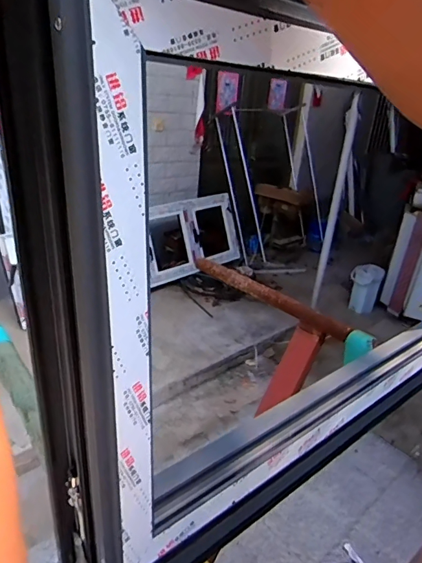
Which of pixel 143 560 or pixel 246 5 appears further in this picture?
pixel 143 560

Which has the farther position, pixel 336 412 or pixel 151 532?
pixel 336 412

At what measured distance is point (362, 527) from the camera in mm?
1887

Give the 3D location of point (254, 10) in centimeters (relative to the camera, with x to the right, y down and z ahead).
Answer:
(3.0, -18.7, 28.4)

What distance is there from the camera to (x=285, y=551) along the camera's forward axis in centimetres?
168.7

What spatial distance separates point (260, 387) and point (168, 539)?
2.185 m

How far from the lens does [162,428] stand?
85.21 inches

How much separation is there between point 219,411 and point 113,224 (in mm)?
2235

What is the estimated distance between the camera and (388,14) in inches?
10.72

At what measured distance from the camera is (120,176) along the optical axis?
0.259 meters

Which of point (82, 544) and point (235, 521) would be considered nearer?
point (82, 544)

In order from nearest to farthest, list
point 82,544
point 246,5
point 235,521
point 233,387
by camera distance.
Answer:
1. point 246,5
2. point 82,544
3. point 235,521
4. point 233,387

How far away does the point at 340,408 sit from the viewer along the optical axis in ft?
2.004

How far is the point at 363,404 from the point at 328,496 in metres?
1.686

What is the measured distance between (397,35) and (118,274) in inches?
9.92

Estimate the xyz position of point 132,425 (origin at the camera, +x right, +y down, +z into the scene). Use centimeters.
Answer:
(-6.3, 11.5, 32.9)

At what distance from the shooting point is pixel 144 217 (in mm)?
279

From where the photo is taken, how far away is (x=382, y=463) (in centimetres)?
224.4

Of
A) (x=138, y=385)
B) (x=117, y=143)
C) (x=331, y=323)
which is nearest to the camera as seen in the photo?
(x=117, y=143)

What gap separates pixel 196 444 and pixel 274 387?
99.2 cm

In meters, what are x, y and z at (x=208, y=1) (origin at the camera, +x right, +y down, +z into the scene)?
(-0.002, -0.177, 0.261)

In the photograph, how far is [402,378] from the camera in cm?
69.6

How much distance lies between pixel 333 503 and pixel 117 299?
2112mm
